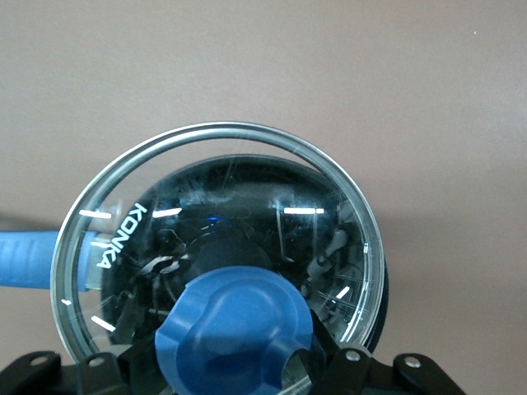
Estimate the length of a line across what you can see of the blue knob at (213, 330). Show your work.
Real size ≈ 6.0 cm
Edge pixels: (156, 330), (312, 330)
Size in the image = 312 - 156 = 156 px
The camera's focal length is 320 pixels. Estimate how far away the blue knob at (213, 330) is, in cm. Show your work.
Distance from the camera = focal length · real size / size in the image = 320 · 6.0 / 156 = 12.3 cm
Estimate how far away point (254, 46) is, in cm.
25.0
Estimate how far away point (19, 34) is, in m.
0.246
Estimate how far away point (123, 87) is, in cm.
25.2
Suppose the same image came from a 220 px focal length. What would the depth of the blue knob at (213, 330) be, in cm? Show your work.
Distance from the camera = focal length · real size / size in the image = 220 · 6.0 / 156 = 8.5 cm
